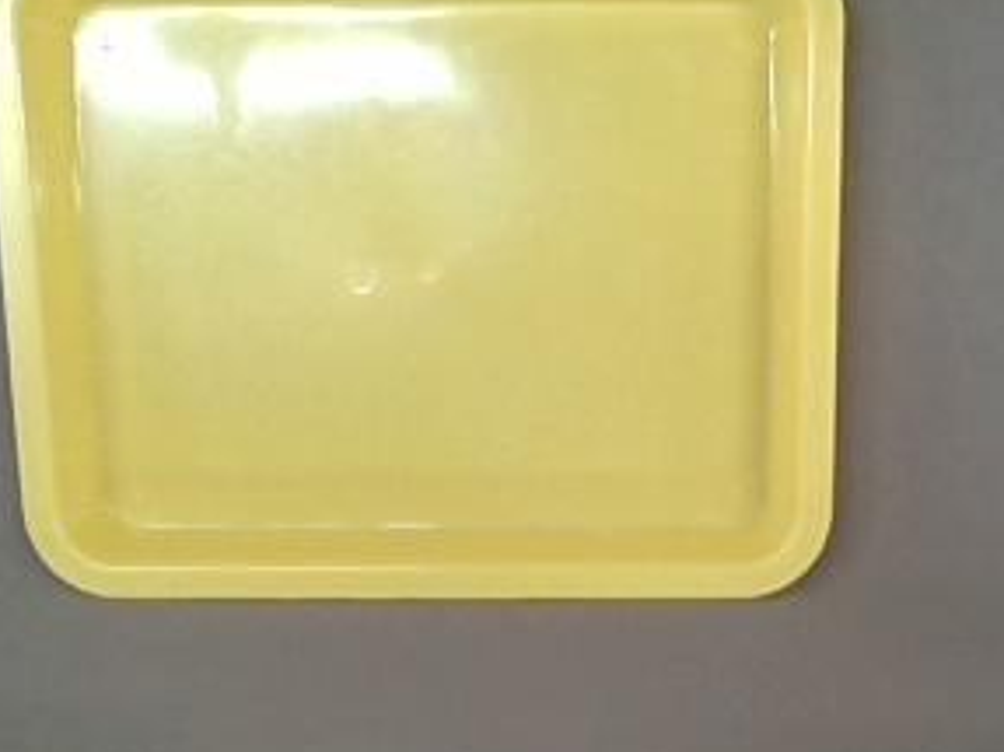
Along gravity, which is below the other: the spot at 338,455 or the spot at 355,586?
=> the spot at 338,455
